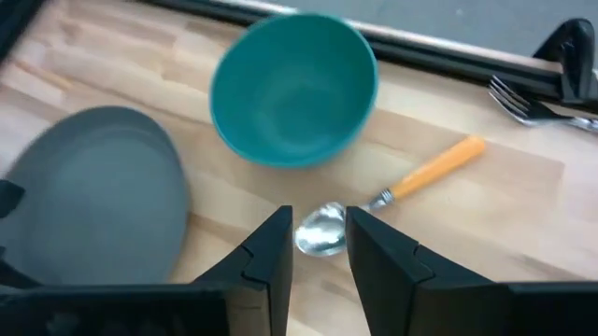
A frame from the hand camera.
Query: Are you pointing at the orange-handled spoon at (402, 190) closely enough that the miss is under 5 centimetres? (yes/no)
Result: no
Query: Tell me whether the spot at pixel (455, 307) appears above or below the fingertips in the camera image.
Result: below
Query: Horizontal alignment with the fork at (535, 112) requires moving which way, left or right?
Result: right
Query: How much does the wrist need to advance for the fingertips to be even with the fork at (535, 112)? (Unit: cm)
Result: 18
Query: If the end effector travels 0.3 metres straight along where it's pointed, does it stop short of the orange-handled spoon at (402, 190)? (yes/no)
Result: no
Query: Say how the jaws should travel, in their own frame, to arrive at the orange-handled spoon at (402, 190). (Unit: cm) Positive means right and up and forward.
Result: [8, -6, 16]
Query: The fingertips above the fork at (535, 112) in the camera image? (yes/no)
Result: no
